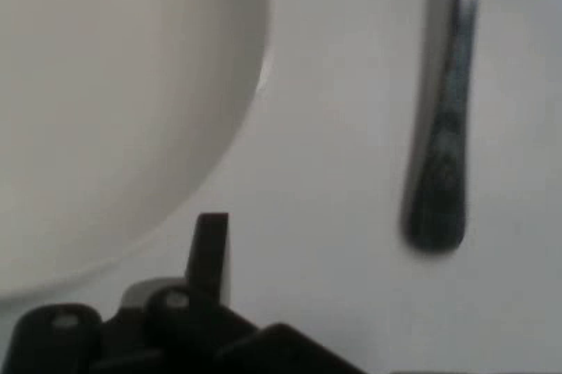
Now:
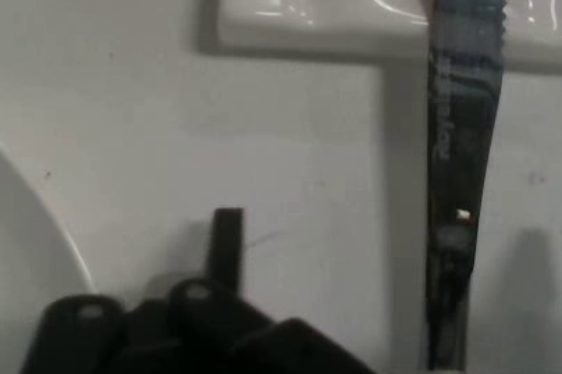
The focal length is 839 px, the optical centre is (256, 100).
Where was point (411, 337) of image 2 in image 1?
[441, 15]
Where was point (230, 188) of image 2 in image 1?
out of view
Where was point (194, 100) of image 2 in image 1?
out of view
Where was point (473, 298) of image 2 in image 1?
out of view
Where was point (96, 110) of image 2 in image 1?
out of view
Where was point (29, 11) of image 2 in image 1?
out of view
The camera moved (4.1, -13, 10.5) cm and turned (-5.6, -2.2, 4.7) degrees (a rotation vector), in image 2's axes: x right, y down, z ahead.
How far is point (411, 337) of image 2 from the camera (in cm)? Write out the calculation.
Same point in image 1: (441, 15)
Lens distortion: small
Corrected for the turn = (441, 15) rotated by (5.6, 2.2, -4.7) degrees = (467, -87)
Parallax in y = -87 - 337 = -424 px
Pixels from centre = -87 - 100 = -187 px
Depth = (focal length · move down - pixels from centre · move ahead) / parallax = (839 · (-13) - (-187) · 10.5) / (-424) = (-10907 - (-1963.5)) / (-424) = -8943.5 / (-424) = 21.1 cm
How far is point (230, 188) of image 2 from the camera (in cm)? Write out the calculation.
Same point in image 1: out of view, so can't triangulate
Depth by eye ≈ 21.4 cm
